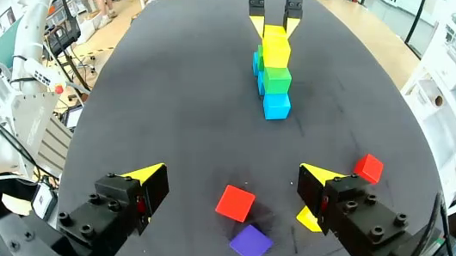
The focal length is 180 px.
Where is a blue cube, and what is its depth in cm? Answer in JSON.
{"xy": [277, 105], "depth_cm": 23.5}
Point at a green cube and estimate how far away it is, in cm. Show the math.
Pixel: (277, 76)
Endpoints: (264, 81), (290, 81)
Span in the image = 290 - 264 = 26 px
Real span ≈ 3.3 cm
Distance = focal length × real span / span in the image = 180 × 3.3 / 26 = 22.8 cm
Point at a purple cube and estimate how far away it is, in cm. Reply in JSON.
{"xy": [249, 242], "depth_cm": 13.0}
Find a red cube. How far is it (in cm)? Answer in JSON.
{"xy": [235, 204], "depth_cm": 15.6}
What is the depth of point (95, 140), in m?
0.220
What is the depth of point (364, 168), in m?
0.174
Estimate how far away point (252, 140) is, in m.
0.234
